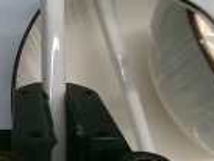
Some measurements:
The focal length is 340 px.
the spot at [163, 22] depth estimate	15.0cm.
which nearer the spot at [77, 100] vs the spot at [135, 24]	The spot at [77, 100].
range to the glossy white chopstick at [52, 35]	10.3cm.
